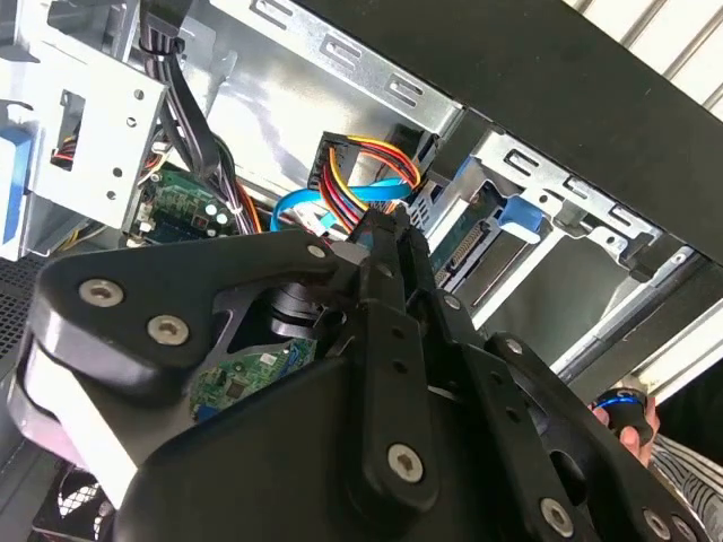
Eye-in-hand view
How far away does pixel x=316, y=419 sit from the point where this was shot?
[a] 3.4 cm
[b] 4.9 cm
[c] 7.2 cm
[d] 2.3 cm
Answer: [c] 7.2 cm
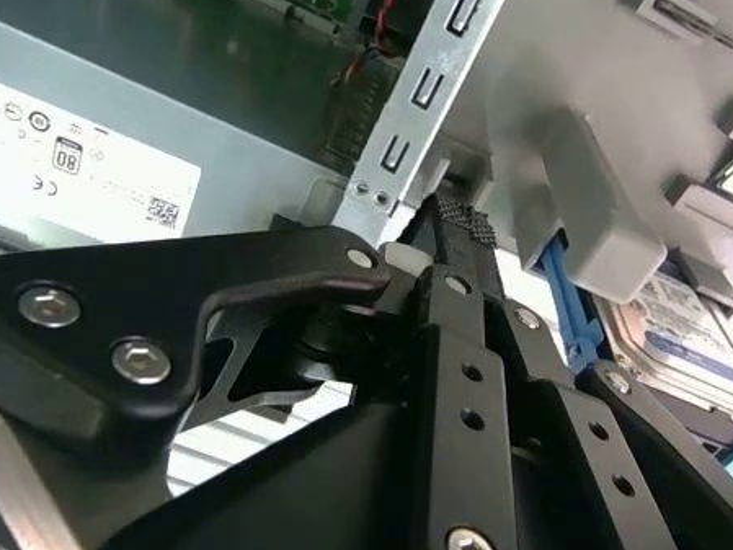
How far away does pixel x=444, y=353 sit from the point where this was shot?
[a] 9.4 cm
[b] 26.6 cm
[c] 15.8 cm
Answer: [a] 9.4 cm
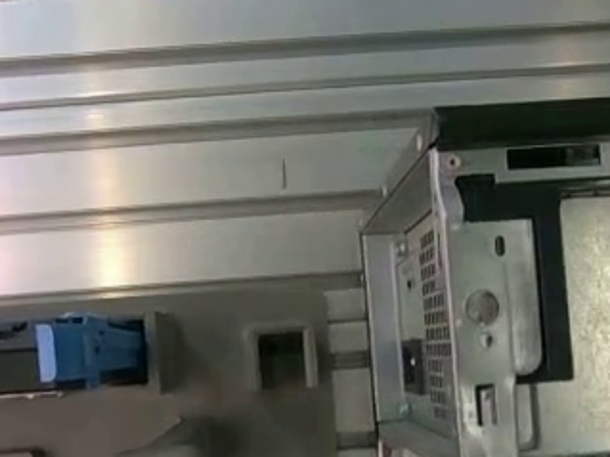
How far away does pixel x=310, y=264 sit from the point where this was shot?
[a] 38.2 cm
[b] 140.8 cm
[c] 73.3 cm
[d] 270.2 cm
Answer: [a] 38.2 cm
